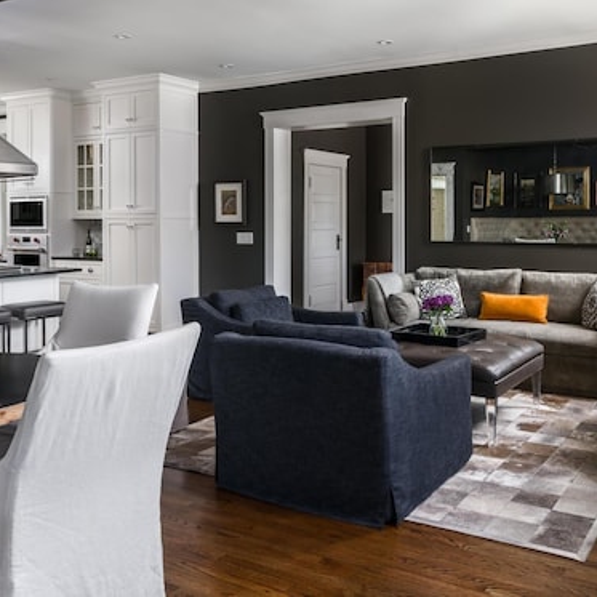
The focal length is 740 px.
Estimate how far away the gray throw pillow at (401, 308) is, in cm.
571.5
